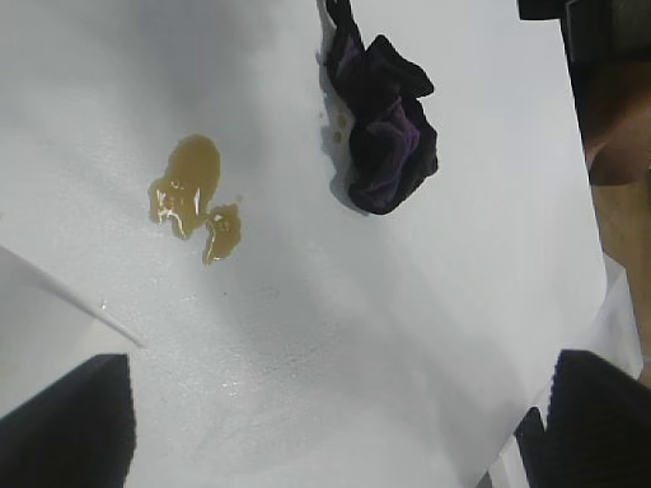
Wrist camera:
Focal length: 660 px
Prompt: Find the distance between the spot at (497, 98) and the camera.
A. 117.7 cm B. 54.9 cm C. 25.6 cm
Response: B

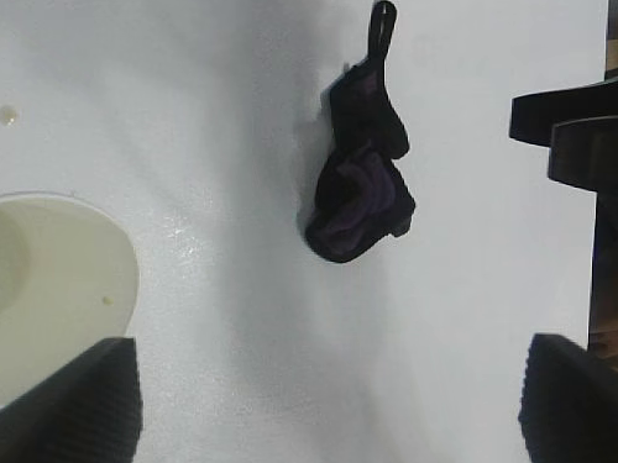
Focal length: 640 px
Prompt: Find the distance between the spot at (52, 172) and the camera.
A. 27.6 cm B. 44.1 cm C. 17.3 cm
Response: A

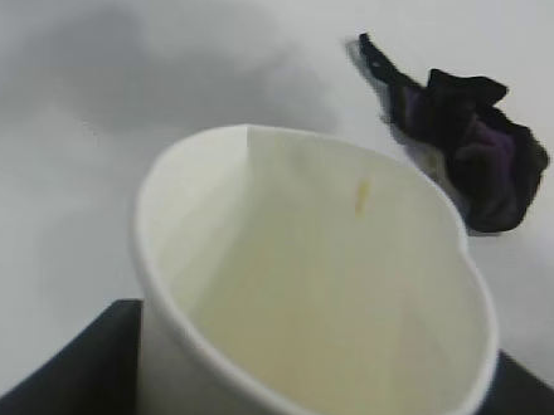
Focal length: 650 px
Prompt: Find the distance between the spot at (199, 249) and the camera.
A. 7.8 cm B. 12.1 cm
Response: B

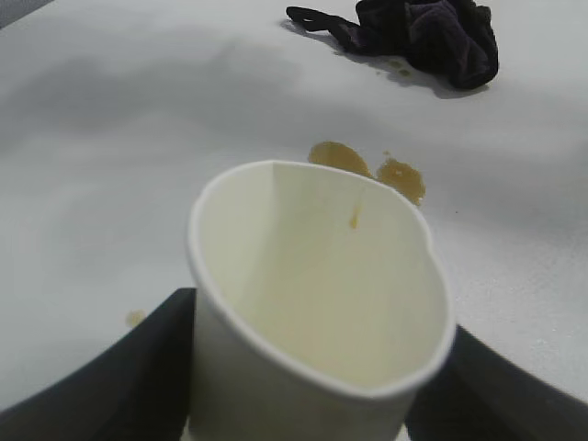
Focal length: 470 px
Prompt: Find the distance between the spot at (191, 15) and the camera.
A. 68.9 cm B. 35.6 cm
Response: B

